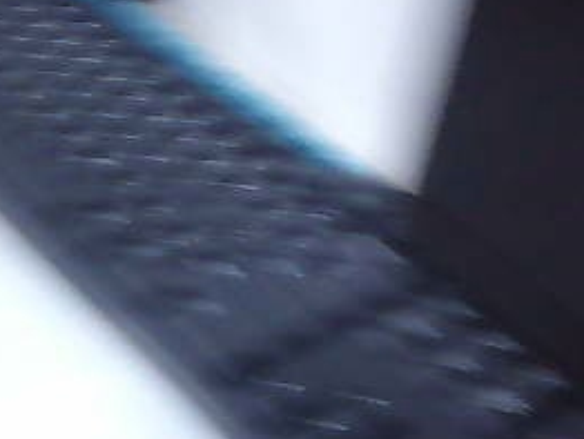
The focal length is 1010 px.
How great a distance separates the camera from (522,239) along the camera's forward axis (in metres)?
0.268

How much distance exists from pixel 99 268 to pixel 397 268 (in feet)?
0.362

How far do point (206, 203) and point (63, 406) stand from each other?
103 mm

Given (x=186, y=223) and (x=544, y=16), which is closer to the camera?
(x=544, y=16)

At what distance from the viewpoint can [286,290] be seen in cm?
36.5

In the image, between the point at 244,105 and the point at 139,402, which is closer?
the point at 139,402

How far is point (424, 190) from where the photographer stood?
292 millimetres

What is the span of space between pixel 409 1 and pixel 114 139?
173 mm

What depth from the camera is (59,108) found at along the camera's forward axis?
1.448ft

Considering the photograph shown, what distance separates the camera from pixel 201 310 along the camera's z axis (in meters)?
0.350

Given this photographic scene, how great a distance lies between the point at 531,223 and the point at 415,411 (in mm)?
89

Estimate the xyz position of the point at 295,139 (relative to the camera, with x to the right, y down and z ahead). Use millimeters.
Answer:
(1, -35, 446)

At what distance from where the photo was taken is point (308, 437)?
1.024ft

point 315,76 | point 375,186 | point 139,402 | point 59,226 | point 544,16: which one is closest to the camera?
point 544,16

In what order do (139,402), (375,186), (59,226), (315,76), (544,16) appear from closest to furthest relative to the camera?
(544,16), (139,402), (59,226), (375,186), (315,76)

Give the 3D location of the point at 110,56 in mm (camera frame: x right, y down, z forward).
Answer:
(-86, -78, 481)

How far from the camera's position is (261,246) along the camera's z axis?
0.383m

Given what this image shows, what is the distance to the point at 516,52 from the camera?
0.252 meters

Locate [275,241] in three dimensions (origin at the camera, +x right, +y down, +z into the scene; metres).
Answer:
(-0.006, 0.008, 0.387)

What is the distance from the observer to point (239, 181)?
0.415 metres

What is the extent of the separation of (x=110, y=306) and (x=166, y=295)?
2.0cm

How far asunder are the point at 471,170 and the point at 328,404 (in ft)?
0.305
